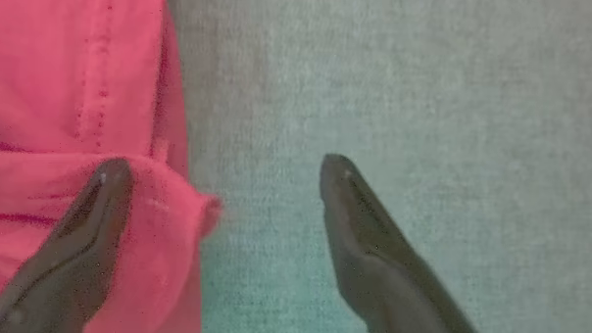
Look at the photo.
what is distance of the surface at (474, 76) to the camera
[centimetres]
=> The surface at (474, 76) sits about 15.8 centimetres away.
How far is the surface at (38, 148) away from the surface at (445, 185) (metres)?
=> 0.114 metres or so.
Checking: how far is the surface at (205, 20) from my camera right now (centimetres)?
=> About 13.2 centimetres from the camera.
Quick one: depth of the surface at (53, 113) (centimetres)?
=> Its depth is about 11.1 centimetres.
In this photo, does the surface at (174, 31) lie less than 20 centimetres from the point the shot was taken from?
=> Yes
